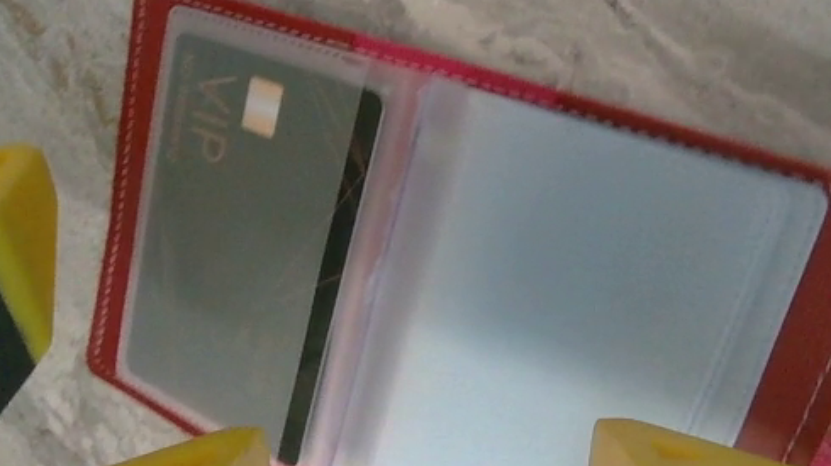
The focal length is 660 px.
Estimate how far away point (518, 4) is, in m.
0.121
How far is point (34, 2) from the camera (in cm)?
17.5
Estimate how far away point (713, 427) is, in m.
0.115
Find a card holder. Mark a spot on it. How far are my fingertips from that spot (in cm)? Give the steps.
Where the fingertips would meet: pixel (430, 454), depth ≈ 9.3 cm
Card holder: pixel (399, 258), depth ≈ 13.8 cm
Forward = object depth − fingertip depth = 13.8 − 9.3 = 4.5 cm
Right of the fingertips ≈ -0.6 cm
Down from the fingertips ≈ -2.4 cm
Distance = √(forward² + right² + down²) = √(4.5² + (-0.6)² + (-2.4)²) = 5.1 cm
